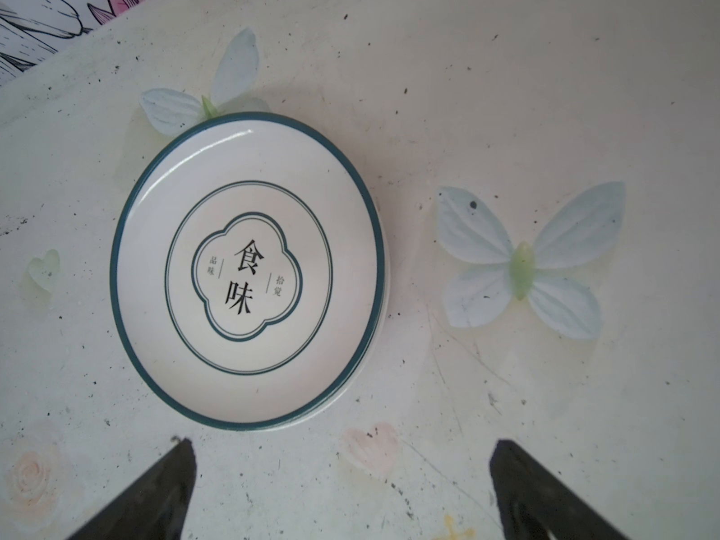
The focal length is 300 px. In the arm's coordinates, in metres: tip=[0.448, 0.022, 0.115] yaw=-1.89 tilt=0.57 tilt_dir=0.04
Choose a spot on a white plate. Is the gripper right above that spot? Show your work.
White plate: at (249, 277)
Going straight down, the gripper lands at: (377, 378)
Offset right in the picture ≈ -0.079 m
Offset up in the picture ≈ 0.061 m
Picture right, in the arm's axes = (cos(yaw), sin(yaw)) = (cos(-1.89), sin(-1.89)) = (-0.314, -0.949)
Picture up, in the arm's axes = (-sin(yaw), cos(yaw)) = (0.949, -0.314)
Move = offset right · picture right + offset up · picture up = -0.079 · (-0.314, -0.949) + 0.061 · (0.949, -0.314) = (0.083, 0.056) m
Target = tip + move = (0.448, 0.022) + (0.083, 0.056) = (0.531, 0.078) m
Length of the move = √(0.083² + 0.056²) = 0.100 m
Lined up (within 0.02 m)? 0.100 ≥ 0.02, so no
